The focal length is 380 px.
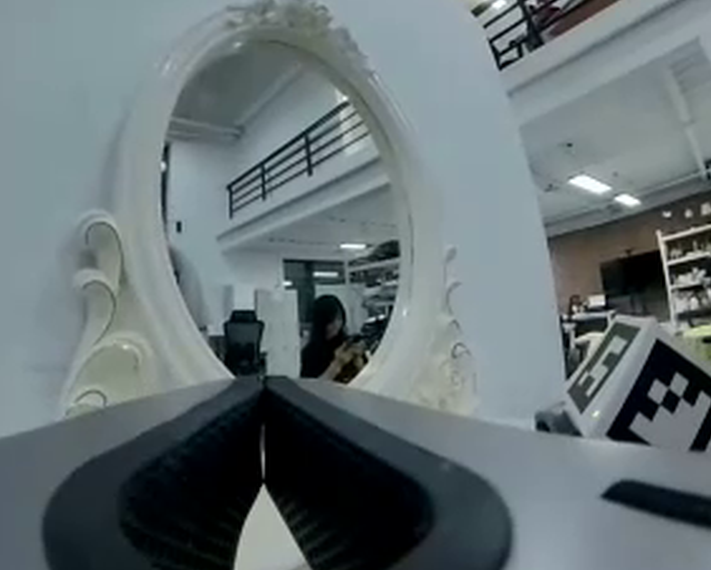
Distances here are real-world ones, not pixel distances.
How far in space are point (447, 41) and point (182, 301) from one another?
1053 mm

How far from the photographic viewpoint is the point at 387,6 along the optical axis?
31.23 inches

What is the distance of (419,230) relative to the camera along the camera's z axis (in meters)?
0.705

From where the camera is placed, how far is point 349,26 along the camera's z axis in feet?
2.188

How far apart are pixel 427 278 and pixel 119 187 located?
514 millimetres

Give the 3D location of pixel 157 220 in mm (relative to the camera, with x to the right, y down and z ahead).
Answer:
(-215, -65, 375)

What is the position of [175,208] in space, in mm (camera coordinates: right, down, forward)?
(-226, -92, 437)

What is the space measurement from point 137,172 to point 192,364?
221mm

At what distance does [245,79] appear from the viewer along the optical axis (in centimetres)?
51.6

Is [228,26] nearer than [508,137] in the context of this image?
Yes

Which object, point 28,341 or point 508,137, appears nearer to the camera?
point 28,341

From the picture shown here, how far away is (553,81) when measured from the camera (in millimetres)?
2774

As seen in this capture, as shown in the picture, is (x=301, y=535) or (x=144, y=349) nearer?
(x=301, y=535)

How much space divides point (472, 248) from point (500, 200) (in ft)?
0.789

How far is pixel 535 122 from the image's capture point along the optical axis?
3.151 meters

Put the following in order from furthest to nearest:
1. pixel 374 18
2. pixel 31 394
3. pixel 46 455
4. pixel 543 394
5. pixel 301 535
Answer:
pixel 543 394, pixel 374 18, pixel 31 394, pixel 301 535, pixel 46 455

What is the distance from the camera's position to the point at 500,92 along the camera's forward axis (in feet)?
3.894

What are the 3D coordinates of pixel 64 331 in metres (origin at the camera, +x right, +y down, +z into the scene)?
(-0.295, 0.064, 0.329)

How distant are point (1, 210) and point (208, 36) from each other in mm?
358

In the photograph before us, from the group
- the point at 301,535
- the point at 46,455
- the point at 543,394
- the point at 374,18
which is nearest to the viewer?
the point at 46,455

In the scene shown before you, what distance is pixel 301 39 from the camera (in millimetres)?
554

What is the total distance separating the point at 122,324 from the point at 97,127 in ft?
0.781

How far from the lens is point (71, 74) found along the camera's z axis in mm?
328
